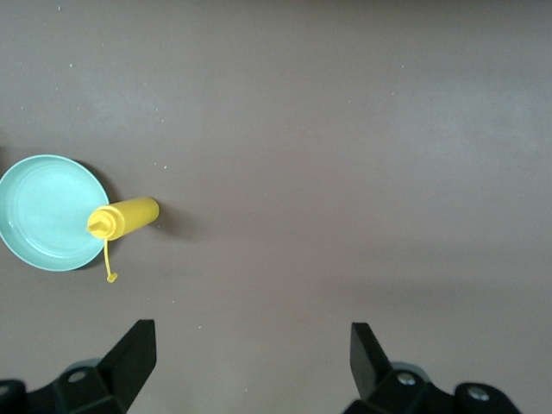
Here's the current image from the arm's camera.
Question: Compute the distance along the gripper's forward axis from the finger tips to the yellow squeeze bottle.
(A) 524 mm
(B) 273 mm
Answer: B

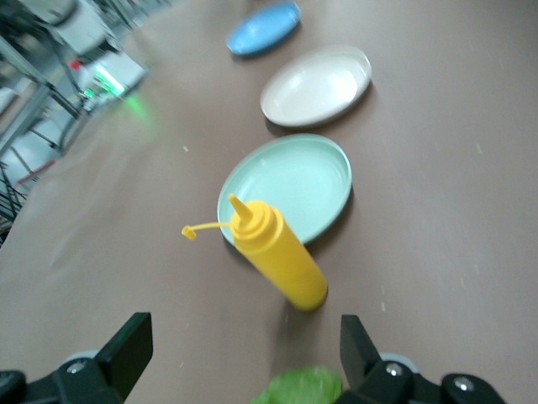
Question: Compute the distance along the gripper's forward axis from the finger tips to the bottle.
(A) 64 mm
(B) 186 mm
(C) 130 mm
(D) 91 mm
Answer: D

